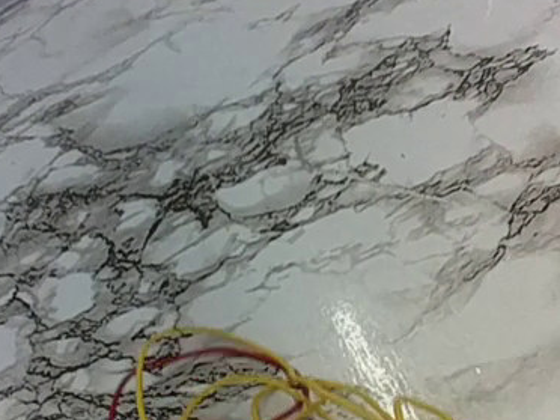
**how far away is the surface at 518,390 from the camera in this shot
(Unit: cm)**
Maybe 14.0 cm.

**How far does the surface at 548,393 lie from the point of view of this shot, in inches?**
I'd say 5.4 in.

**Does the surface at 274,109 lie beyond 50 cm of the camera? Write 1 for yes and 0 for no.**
0

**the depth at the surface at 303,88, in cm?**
It's 24.0 cm away.

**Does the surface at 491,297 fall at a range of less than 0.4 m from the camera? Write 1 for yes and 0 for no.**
1

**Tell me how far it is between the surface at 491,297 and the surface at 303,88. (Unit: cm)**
Looks like 13.3 cm.

